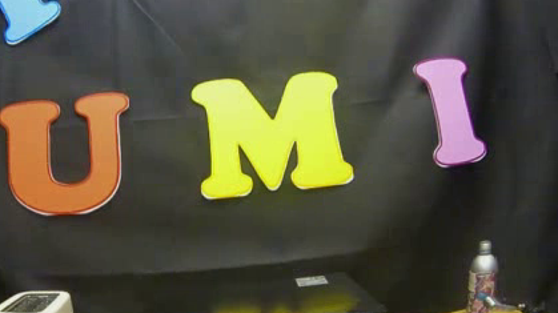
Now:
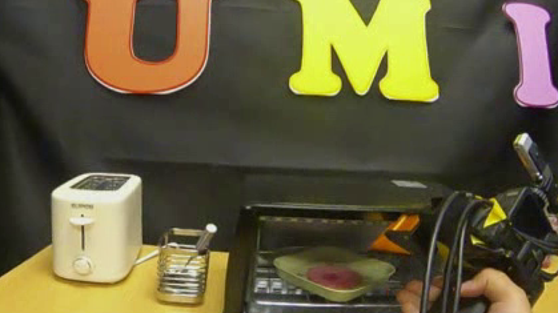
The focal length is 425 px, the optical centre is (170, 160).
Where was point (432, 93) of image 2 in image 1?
[346, 175]
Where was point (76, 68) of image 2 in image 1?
[3, 194]
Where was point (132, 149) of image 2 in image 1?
[62, 266]
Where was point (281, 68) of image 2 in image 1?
[192, 176]
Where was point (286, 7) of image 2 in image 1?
[192, 113]
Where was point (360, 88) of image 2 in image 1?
[272, 184]
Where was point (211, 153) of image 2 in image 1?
[134, 262]
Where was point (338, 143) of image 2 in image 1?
[256, 238]
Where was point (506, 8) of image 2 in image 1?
[418, 69]
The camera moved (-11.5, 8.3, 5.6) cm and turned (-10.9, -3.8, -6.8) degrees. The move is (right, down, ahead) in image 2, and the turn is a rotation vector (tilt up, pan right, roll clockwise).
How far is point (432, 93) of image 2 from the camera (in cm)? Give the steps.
Match in image 1: (346, 175)
Lens distortion: too large to triangulate
Depth ≈ 76.3 cm
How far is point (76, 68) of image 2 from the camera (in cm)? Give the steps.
Match in image 1: (3, 194)
Lens distortion: too large to triangulate
Depth ≈ 85.7 cm
